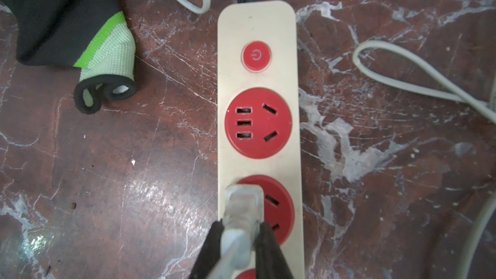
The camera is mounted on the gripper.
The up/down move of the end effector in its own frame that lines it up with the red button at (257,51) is 6 centimetres up.
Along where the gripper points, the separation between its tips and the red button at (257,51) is 6 centimetres.
